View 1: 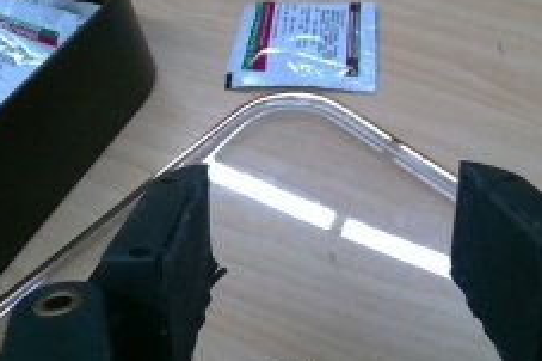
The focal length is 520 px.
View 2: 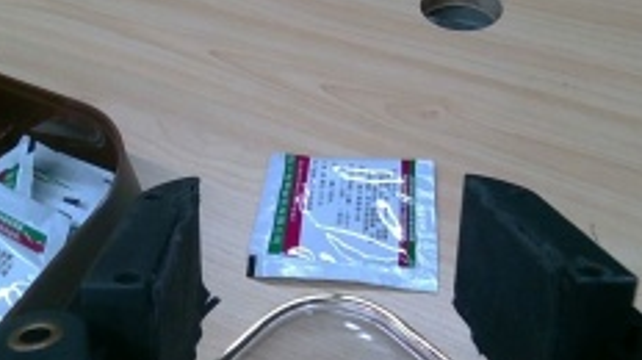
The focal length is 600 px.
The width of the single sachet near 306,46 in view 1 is 8.1 centimeters.
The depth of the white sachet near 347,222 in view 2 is 27.7 centimeters.
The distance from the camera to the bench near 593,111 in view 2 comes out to 31.2 centimeters.
